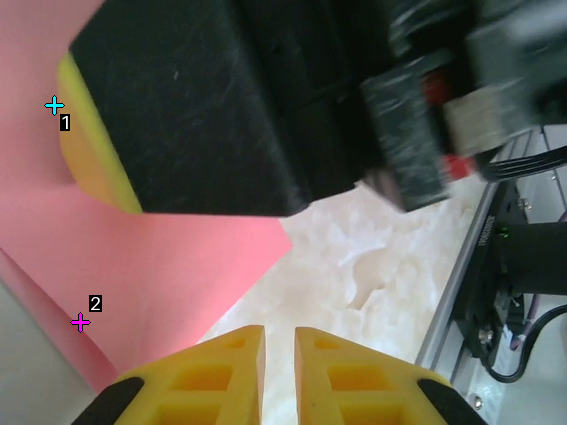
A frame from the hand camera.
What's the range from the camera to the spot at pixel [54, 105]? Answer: 10.5 centimetres.
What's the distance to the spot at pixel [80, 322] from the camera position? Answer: 10.4 centimetres.
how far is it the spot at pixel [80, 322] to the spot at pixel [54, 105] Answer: 6.6 centimetres.
